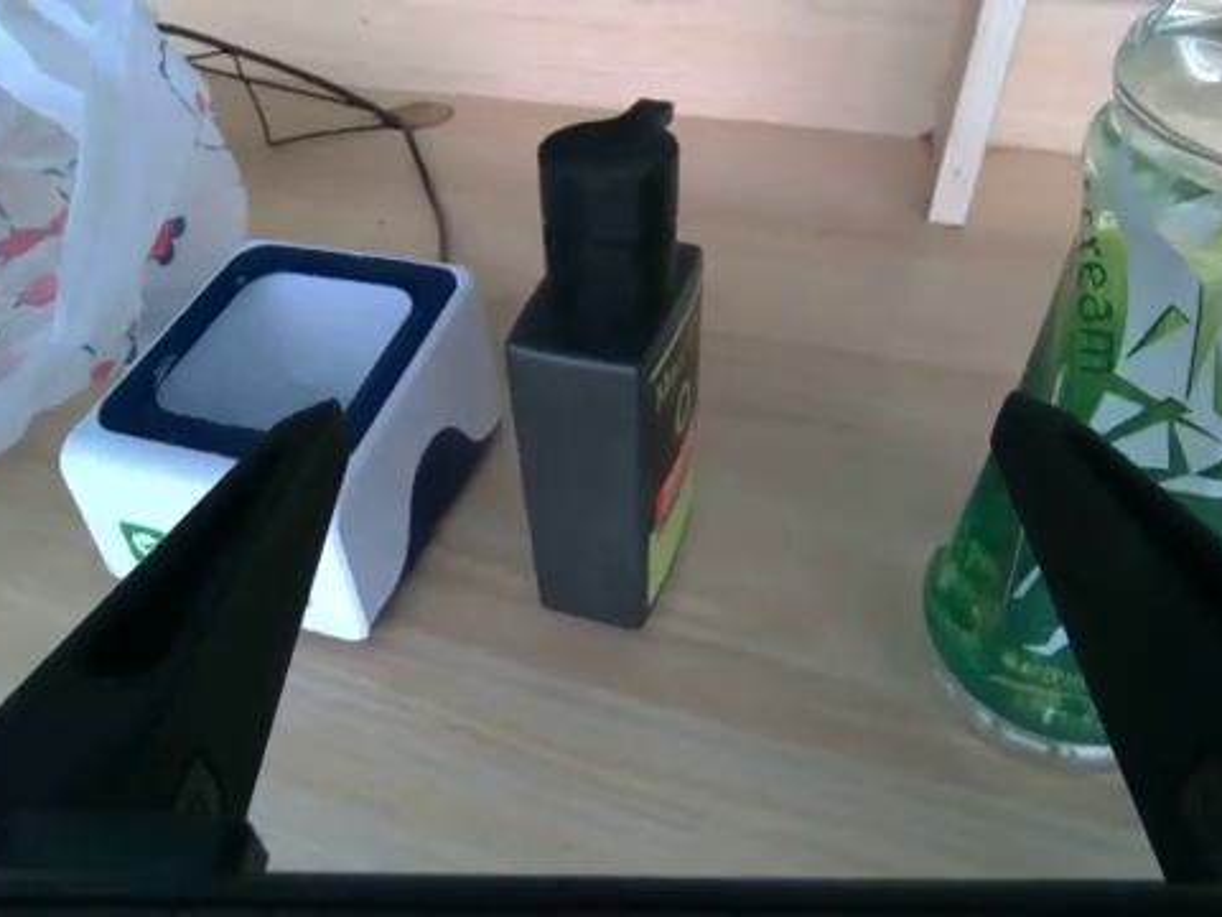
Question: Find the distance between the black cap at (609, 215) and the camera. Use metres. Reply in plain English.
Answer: Along the camera's viewing axis, the black cap at (609, 215) is 0.174 metres out.

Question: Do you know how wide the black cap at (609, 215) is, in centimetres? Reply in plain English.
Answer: The estimated width of the black cap at (609, 215) is 2.8 centimetres.

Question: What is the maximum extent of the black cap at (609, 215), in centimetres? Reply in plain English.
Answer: At its longest, the black cap at (609, 215) measures roughly 4.6 centimetres.

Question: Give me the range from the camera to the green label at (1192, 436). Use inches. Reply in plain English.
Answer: Looking through the camera, the green label at (1192, 436) is about 5.6 inches away.

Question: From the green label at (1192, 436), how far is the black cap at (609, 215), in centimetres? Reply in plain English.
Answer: The actual distance between the green label at (1192, 436) and the black cap at (609, 215) is close to 11.5 centimetres.

